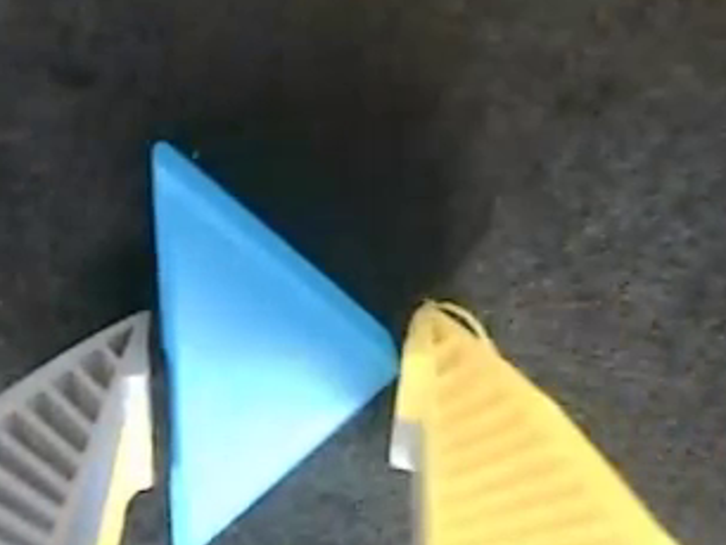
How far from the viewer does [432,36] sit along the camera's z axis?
103 millimetres

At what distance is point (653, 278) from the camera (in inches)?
4.76

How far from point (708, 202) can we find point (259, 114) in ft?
0.156

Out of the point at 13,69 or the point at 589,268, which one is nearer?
the point at 13,69

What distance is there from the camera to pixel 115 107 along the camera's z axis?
0.102m

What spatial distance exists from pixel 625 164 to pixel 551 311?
0.018 metres

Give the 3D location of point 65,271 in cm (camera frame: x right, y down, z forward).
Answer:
(-3.1, 0.0, 10.9)

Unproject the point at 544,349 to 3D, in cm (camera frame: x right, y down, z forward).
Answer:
(2.0, 0.8, 12.4)

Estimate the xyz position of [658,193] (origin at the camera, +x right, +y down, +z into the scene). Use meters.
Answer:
(0.030, -0.008, 0.116)

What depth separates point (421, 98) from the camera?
0.349 ft

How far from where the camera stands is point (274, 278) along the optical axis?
110mm

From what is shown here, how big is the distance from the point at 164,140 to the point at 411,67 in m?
0.025

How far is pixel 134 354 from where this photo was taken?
110 mm

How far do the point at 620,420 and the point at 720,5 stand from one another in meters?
0.049

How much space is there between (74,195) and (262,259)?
0.020 metres

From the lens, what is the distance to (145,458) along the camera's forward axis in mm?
116

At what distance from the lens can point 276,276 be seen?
11.0cm

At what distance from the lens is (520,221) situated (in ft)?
0.377

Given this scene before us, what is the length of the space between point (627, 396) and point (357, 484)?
0.032 metres
